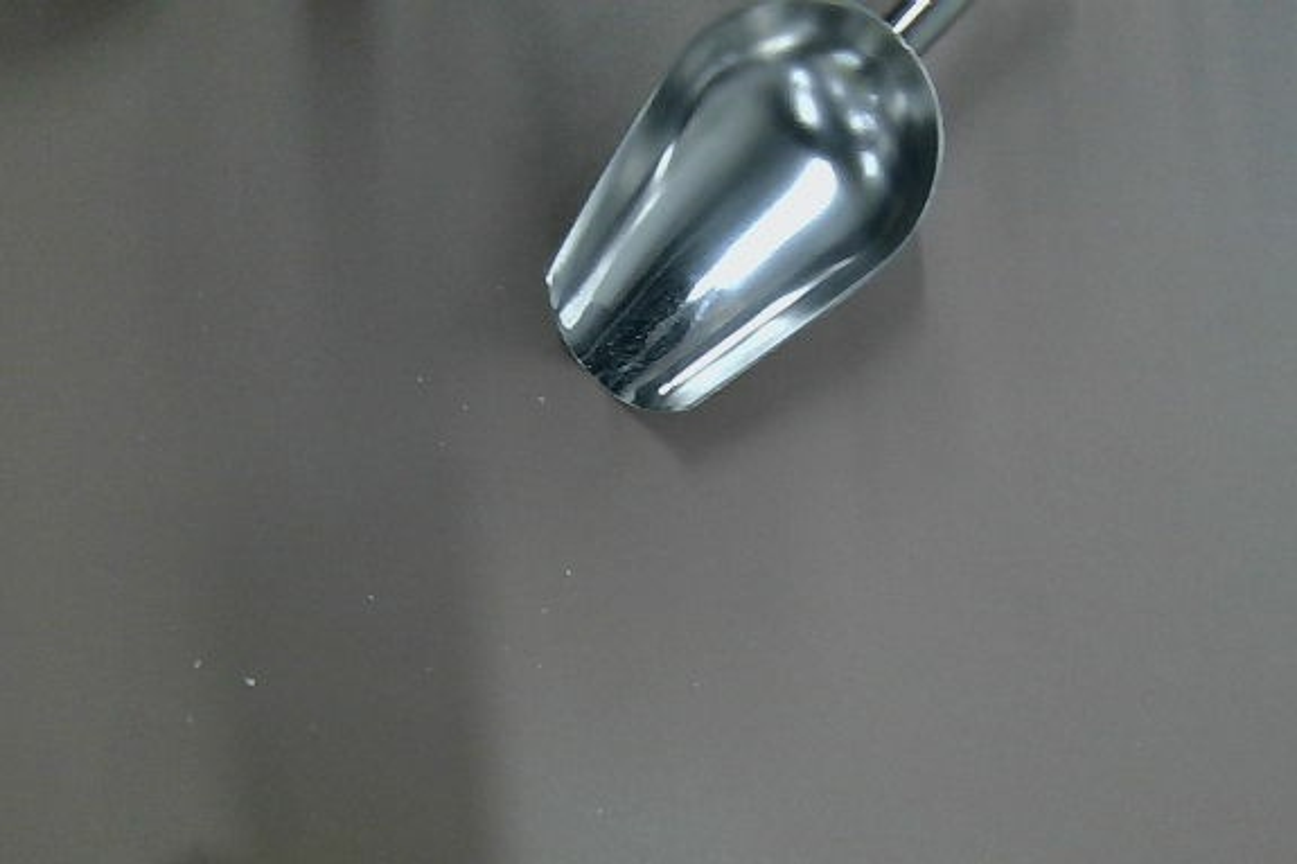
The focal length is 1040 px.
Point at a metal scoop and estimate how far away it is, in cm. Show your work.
Location: (774, 170)
Edges: (654, 95), (880, 264)
Span in the image = √((880 - 654)² + (264 - 95)²) = 282 px
True span ≈ 9.3 cm
Distance from the camera = focal length × true span / span in the image = 1040 × 9.3 / 282 = 34.3 cm
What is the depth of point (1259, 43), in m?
0.384
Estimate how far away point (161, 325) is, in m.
0.367
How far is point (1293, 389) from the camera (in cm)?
38.3
